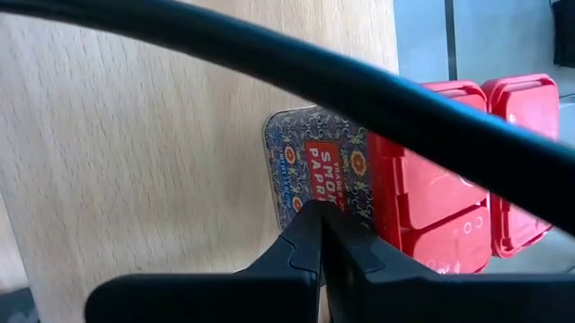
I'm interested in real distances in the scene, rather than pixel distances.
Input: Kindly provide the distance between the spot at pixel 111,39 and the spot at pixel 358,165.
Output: 10.5 centimetres
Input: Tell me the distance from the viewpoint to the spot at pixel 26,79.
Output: 10.2 centimetres
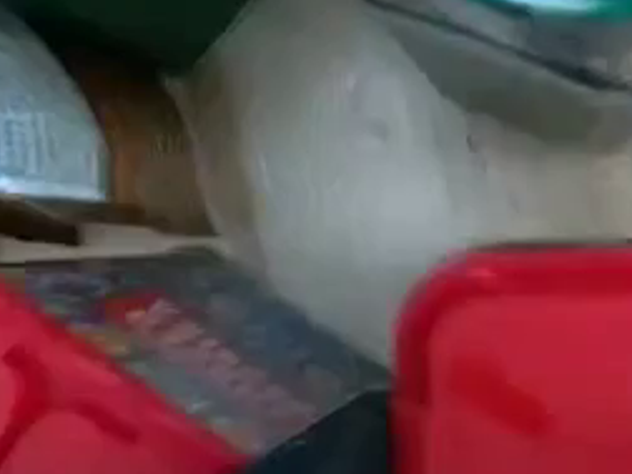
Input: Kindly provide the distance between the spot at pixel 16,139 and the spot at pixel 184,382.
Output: 4.0 centimetres
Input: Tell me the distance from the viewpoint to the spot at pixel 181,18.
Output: 16.9 centimetres
